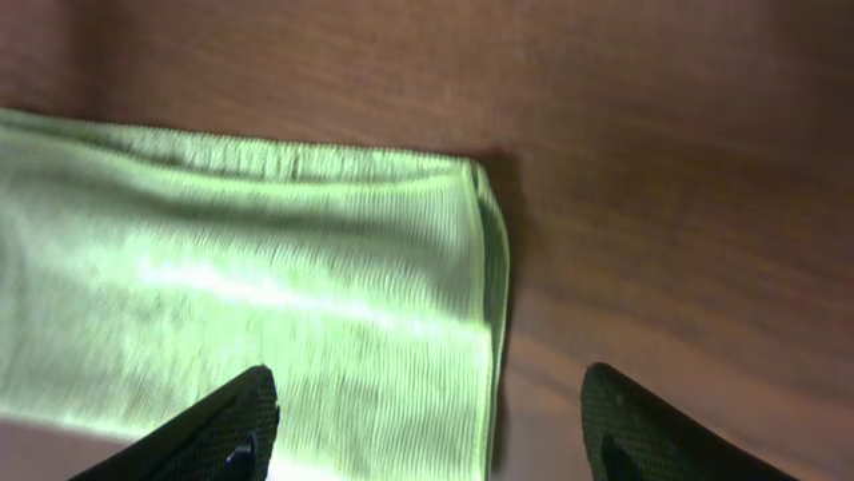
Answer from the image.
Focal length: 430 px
The approach depth from the fingertips to the cloth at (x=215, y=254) is about 0.11 metres.
Relative to the gripper, the cloth is on the left.
